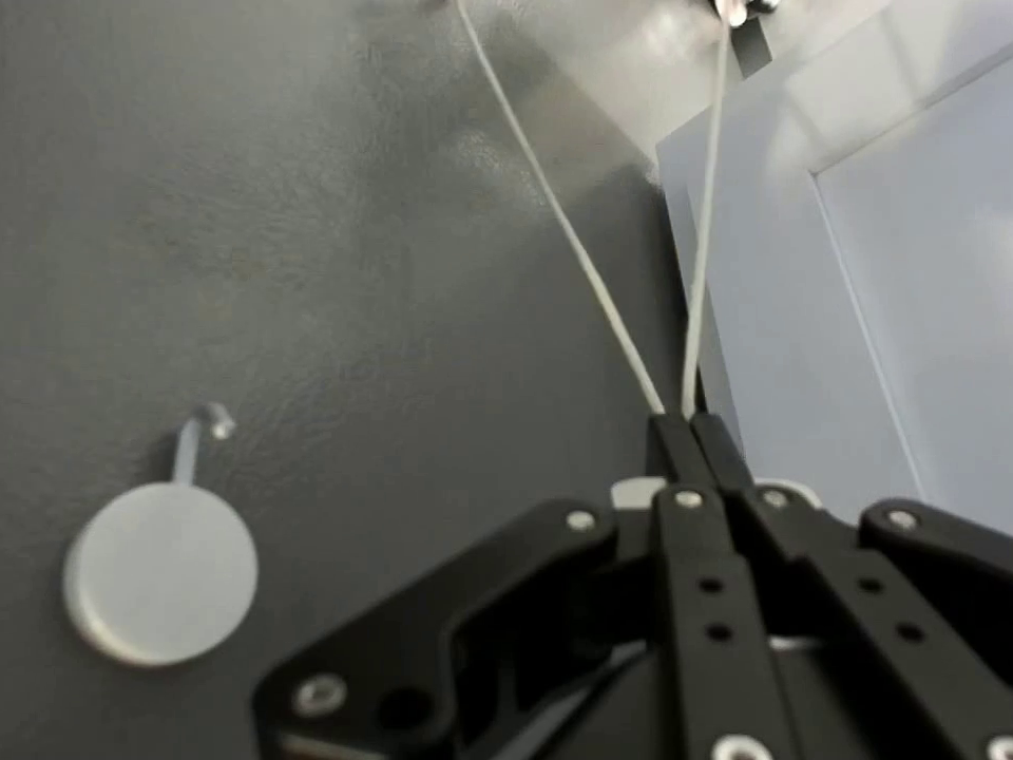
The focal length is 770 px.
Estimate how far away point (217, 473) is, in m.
0.167
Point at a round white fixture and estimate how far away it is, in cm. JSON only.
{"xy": [160, 574], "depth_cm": 14.4}
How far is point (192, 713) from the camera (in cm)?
14.4
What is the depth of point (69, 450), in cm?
14.7
